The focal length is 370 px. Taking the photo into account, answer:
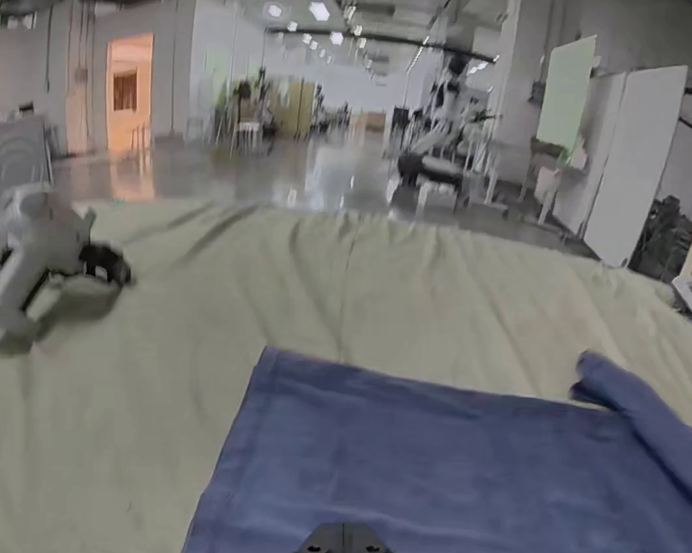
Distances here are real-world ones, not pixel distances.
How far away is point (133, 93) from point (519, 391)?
305.92 inches

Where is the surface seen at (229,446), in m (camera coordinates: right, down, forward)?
(-0.087, 0.121, 0.241)

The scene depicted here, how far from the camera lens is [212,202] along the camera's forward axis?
846mm

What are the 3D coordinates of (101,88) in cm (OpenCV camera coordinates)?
(-436.3, -377.4, 548.2)

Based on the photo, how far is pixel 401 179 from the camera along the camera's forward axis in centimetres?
405.3

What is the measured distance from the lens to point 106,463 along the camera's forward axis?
207mm

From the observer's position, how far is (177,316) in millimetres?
394

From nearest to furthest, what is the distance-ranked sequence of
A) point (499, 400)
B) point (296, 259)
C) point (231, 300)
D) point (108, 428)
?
point (108, 428), point (499, 400), point (231, 300), point (296, 259)

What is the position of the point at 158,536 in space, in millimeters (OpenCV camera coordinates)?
(-117, 151, 167)

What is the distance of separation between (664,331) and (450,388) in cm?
58.6

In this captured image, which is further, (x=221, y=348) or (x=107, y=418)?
(x=221, y=348)

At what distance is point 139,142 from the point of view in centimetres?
599.5

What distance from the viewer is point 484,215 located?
3.422m

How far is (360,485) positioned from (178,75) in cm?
728.2

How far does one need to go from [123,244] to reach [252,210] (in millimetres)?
293

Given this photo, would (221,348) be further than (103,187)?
No

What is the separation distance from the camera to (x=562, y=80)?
11.046 ft

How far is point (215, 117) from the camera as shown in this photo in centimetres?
611.1

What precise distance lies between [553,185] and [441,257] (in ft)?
13.005

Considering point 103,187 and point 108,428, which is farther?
point 103,187

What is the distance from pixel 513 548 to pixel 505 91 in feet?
19.499

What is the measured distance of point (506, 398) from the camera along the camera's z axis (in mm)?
330

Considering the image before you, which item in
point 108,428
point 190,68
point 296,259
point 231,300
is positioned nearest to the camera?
point 108,428
